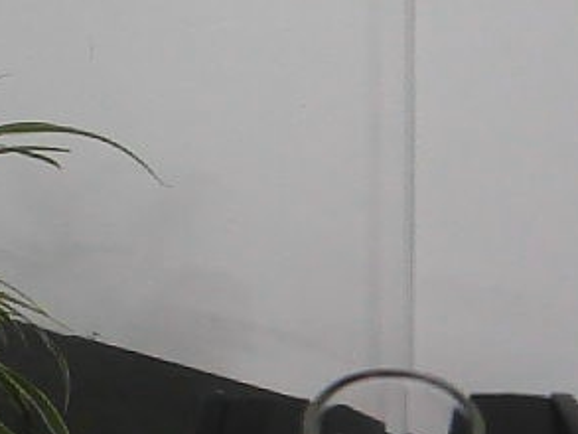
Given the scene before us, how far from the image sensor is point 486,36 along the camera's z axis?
77.9 cm

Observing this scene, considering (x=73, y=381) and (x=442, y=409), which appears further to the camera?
(x=73, y=381)

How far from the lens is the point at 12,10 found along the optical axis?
1.115 metres

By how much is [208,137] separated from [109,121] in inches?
5.42

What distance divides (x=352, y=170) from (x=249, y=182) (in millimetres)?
123

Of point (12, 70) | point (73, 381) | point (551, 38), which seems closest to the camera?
point (551, 38)

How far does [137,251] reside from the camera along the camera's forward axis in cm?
108.0

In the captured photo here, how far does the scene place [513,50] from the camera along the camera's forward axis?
0.768 meters

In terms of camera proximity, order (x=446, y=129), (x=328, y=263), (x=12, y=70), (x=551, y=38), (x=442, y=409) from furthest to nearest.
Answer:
(x=12, y=70) → (x=328, y=263) → (x=446, y=129) → (x=551, y=38) → (x=442, y=409)

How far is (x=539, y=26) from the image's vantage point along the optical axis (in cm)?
75.0

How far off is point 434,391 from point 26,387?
827 mm

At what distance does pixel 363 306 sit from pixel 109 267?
337 mm

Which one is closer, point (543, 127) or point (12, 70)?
point (543, 127)

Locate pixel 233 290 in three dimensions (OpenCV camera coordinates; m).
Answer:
(-0.056, 0.076, 1.008)

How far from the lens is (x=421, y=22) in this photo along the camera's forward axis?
811mm

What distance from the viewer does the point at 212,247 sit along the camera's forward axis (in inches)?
39.86

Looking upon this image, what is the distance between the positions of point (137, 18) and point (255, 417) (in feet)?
3.060

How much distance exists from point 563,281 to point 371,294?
7.51 inches

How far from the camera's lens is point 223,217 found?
3.262ft

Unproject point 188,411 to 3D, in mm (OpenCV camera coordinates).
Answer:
(-97, 191, 972)

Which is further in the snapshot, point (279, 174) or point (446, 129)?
point (279, 174)

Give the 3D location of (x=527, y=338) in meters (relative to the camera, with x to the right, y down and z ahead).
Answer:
(0.203, 0.104, 0.816)

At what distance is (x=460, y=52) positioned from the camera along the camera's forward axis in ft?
2.610
